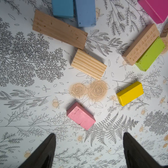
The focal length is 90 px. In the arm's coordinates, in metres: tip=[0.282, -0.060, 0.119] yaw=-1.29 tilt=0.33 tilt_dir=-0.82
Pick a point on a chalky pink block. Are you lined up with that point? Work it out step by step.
Chalky pink block: pixel (80, 115)
Where the gripper would land: (73, 93)
Offset right in the image: about 0.010 m
Offset up in the image: about -0.040 m
Image right, in the arm's axes = (cos(yaw), sin(yaw)) = (cos(-1.29), sin(-1.29)) = (0.277, -0.961)
Image up, in the arm's axes = (-sin(yaw), cos(yaw)) = (0.961, 0.277)
Move = offset right * image right + offset up * image up = 0.010 * (0.277, -0.961) + (-0.040) * (0.961, 0.277) = (-0.036, -0.021) m
Goal = tip + move = (0.282, -0.060) + (-0.036, -0.021) = (0.246, -0.081) m
Length of the move = sqrt((-0.036)^2 + (-0.021)^2) = 0.042 m
Lined up (within 0.02 m)? 0.042 >= 0.02, so no
